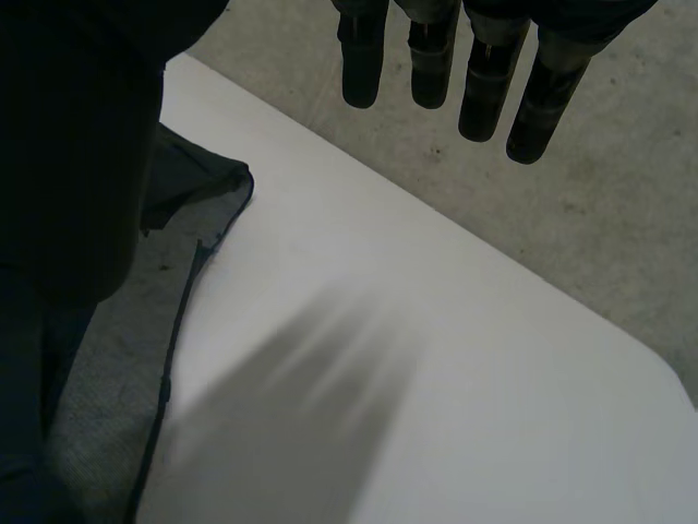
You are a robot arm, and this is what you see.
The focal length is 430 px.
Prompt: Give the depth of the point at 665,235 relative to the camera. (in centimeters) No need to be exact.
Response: about 56 centimeters

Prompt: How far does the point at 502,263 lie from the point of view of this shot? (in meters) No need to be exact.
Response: about 0.60 meters

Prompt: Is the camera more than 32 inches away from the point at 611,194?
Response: no

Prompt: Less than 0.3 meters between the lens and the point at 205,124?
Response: no

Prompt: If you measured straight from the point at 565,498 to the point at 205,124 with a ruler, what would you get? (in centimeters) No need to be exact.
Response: about 56 centimeters

